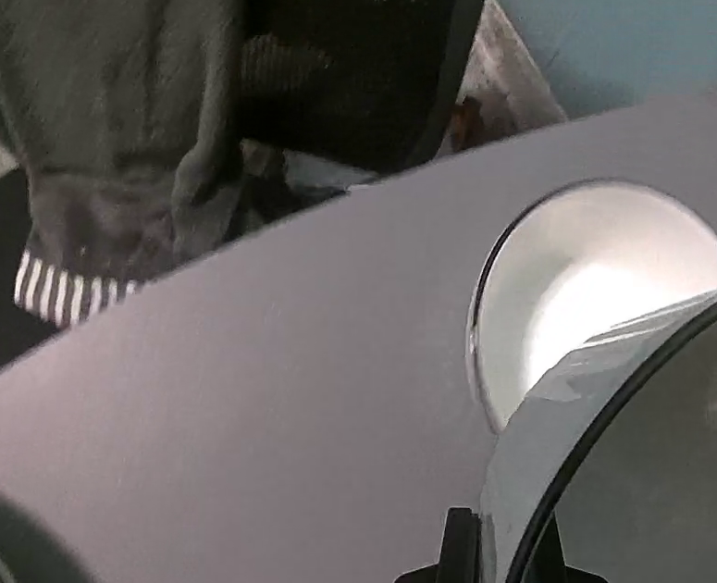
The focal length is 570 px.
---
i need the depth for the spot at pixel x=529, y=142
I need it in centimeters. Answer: about 24.1 centimeters
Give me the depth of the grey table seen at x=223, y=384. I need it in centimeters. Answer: about 21.2 centimeters
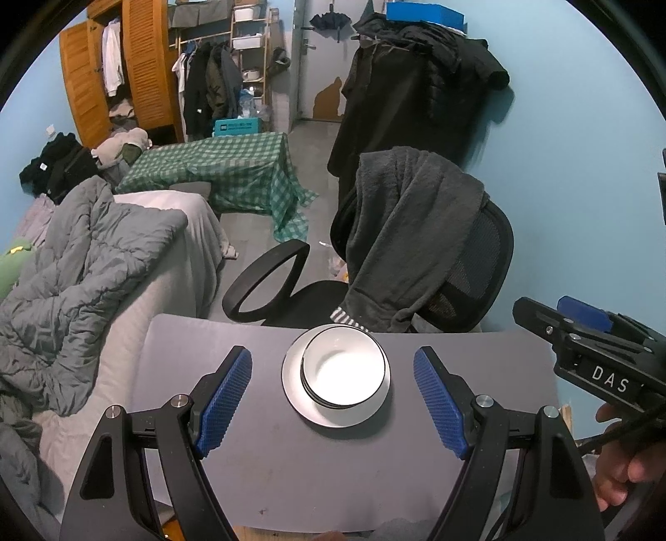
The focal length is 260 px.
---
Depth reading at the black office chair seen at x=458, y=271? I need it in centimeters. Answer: about 54.0 centimeters
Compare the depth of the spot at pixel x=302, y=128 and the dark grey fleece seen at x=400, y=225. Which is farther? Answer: the spot at pixel x=302, y=128
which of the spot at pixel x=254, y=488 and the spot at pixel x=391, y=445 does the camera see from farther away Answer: the spot at pixel x=391, y=445
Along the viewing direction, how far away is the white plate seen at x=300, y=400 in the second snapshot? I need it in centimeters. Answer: about 36.4 centimeters
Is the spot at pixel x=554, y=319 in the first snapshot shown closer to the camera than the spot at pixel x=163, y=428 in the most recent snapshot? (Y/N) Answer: N
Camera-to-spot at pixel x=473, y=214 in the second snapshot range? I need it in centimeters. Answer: about 45.0 centimeters
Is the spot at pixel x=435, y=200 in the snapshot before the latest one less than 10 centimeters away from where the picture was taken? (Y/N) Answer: N
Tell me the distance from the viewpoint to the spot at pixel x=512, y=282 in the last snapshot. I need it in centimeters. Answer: about 66.2 centimeters
